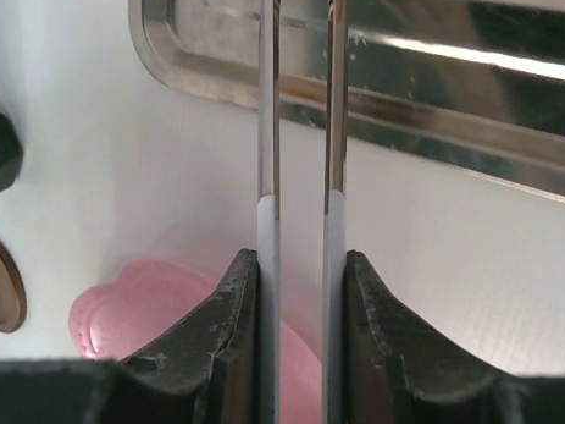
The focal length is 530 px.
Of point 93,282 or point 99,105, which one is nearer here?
point 99,105

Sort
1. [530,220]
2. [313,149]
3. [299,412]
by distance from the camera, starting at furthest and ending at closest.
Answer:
[299,412] → [313,149] → [530,220]

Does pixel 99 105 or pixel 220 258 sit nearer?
pixel 220 258

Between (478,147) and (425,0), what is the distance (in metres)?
0.062

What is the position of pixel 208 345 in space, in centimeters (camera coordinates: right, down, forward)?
(-1.2, 2.1, 8.5)

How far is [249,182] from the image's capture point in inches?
11.06

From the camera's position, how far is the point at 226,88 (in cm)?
26.9

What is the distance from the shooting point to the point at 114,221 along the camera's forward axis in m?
0.359

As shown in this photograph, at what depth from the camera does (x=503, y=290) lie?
0.702 feet

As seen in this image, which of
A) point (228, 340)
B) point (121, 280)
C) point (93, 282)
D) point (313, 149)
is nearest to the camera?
point (228, 340)

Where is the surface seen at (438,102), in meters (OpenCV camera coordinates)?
(0.063, -0.044, 0.209)

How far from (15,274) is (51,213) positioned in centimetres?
9.3

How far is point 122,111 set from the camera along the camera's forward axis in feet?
1.066

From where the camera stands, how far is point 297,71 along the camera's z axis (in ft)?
0.791

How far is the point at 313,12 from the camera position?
0.751 feet

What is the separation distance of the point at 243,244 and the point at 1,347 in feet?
1.128

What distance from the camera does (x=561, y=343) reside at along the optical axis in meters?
0.206

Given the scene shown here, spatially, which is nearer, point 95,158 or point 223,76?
point 223,76

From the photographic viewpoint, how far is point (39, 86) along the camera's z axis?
36.9 cm

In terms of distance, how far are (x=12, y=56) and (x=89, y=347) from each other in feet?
0.704

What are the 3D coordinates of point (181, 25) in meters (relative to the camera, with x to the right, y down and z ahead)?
(-0.053, -0.099, 0.279)

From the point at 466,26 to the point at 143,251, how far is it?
241mm
